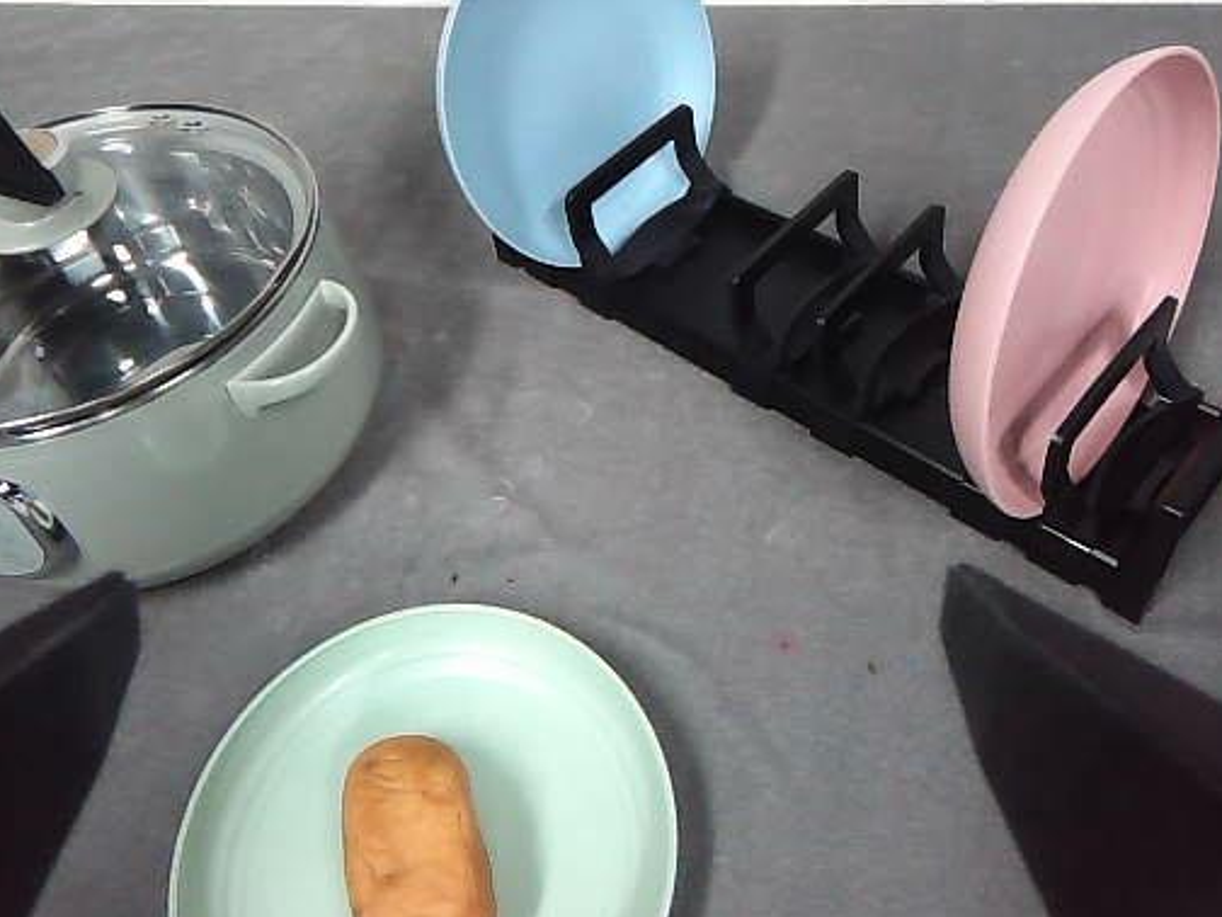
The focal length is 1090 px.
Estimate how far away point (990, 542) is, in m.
0.510
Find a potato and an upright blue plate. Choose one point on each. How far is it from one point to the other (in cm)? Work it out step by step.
Potato: at (418, 830), depth: about 40.5 cm
Upright blue plate: at (575, 54), depth: about 64.8 cm
Offset across the image: about 35.6 cm
Depth offset = 64.8 - 40.5 = 24.3 cm
Distance = sqrt(offset across the image^2 + depth offset^2) = sqrt(35.6^2 + 24.3^2) = 43.1 cm
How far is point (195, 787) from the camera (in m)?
0.486
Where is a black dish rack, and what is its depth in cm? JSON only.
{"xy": [835, 345], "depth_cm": 53.9}
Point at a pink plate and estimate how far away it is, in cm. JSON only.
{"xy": [1077, 285], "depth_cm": 50.9}
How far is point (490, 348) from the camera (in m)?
0.647
